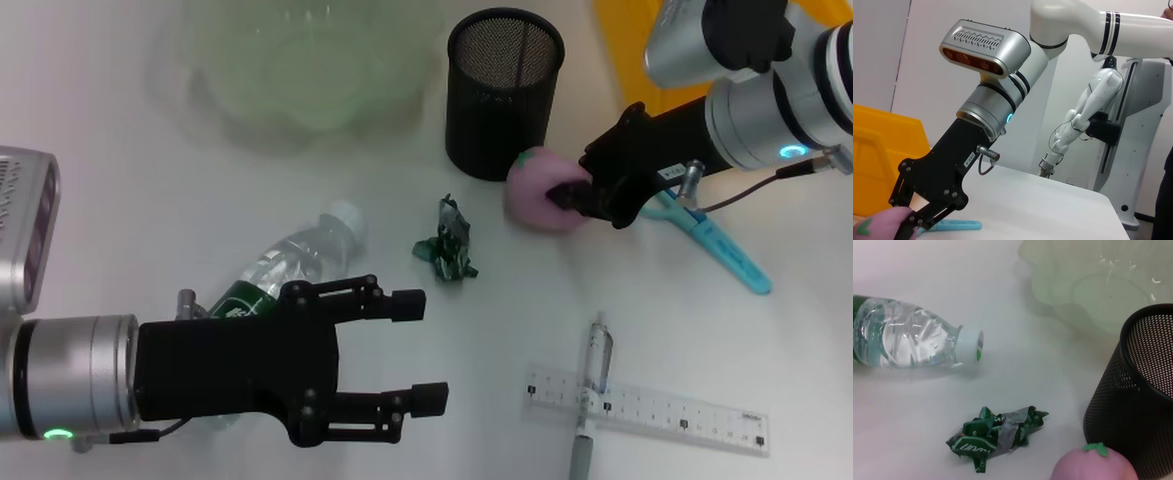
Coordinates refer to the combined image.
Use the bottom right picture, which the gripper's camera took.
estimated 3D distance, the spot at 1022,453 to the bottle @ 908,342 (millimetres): 127
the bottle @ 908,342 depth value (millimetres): 246
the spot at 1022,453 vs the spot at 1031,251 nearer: spot at 1022,453
